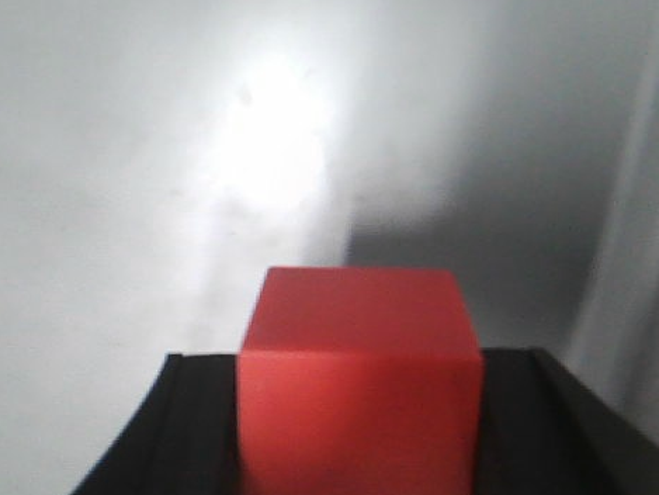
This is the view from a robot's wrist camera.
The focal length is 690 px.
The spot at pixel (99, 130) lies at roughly 20.1 centimetres from the camera.
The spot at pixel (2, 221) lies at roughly 20.9 centimetres from the camera.
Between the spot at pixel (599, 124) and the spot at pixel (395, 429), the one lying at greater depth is the spot at pixel (599, 124).
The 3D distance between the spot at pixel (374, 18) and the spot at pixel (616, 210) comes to 8.5 centimetres.
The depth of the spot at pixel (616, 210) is 18.8 centimetres.
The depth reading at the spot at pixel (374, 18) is 18.7 centimetres.
